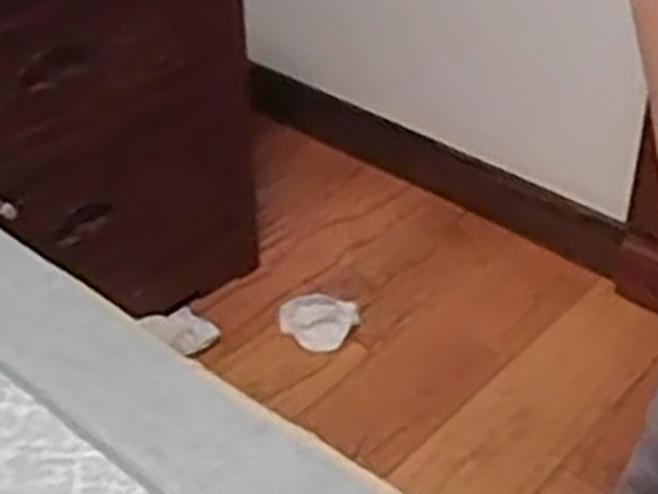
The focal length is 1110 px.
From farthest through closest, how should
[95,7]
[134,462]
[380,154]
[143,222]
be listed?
1. [380,154]
2. [143,222]
3. [95,7]
4. [134,462]

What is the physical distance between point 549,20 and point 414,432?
49.5 cm

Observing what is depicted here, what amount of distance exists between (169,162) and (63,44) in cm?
20.9

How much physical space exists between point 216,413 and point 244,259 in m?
0.911

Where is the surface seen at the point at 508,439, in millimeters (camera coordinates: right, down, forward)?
(188, 201, 1174)

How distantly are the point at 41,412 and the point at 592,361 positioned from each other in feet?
2.939

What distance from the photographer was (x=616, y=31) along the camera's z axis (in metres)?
1.285

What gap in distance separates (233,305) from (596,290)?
453 mm

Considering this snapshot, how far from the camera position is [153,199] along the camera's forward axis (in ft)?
4.049

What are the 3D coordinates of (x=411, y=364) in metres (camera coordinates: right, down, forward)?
(0.096, 0.133, 1.285)

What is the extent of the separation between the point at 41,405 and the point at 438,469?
0.721 meters

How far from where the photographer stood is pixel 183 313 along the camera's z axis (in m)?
1.339

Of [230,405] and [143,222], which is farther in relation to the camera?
[143,222]

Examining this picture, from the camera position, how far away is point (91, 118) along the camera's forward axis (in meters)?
1.132

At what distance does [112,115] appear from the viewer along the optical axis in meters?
1.149

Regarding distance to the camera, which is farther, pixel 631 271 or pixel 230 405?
pixel 631 271

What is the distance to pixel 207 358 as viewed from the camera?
1.307 m

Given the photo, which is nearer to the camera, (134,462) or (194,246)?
(134,462)

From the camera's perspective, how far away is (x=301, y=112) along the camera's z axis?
5.316ft

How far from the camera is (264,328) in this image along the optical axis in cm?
134.3

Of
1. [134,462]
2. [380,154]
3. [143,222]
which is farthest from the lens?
[380,154]

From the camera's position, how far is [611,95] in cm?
130.4

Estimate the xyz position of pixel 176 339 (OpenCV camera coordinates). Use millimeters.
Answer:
(-178, 107, 1320)
